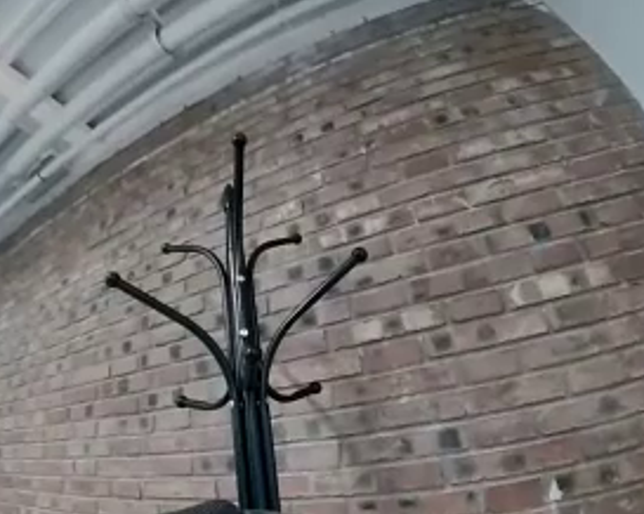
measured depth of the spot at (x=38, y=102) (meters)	1.060
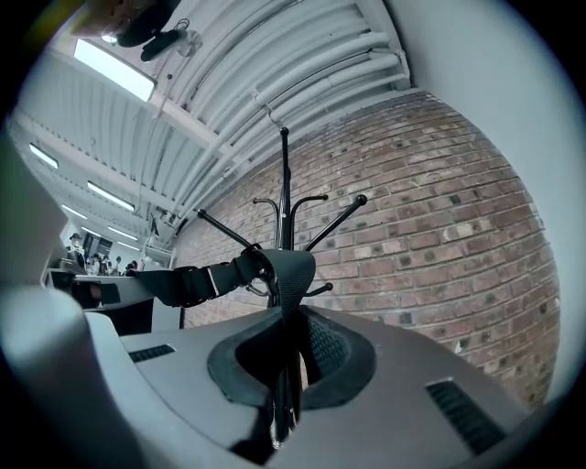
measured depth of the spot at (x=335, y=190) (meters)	0.635
